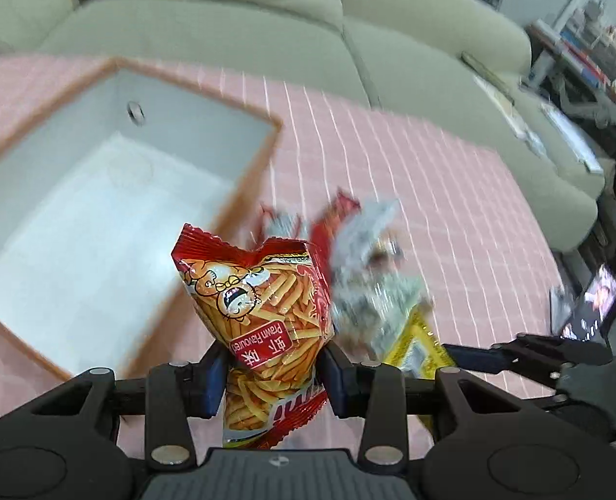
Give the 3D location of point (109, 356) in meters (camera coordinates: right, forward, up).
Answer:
(-0.170, 0.271, -0.091)

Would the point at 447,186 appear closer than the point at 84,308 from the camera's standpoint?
No

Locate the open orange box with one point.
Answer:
[9, 327]

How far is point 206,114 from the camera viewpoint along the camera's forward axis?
14.14 inches

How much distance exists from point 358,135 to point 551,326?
46.2 centimetres

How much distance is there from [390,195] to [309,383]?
432 millimetres

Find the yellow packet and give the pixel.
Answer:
(415,346)

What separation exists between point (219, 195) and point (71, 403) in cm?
35.6

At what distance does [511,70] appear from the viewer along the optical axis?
1279 millimetres

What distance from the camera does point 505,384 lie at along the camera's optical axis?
40.9 centimetres

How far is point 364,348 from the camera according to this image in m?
0.326

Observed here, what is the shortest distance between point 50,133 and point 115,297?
0.592 ft

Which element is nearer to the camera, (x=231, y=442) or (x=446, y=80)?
(x=231, y=442)

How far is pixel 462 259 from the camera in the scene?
19.83 inches

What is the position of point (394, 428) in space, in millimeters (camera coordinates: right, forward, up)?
(19, 69, -37)

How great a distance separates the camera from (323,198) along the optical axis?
0.469 m

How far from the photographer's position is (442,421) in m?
0.080

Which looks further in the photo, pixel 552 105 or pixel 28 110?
pixel 552 105

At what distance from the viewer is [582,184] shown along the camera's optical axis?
3.222 feet

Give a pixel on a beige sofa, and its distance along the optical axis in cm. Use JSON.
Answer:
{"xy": [277, 26], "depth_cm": 74.5}
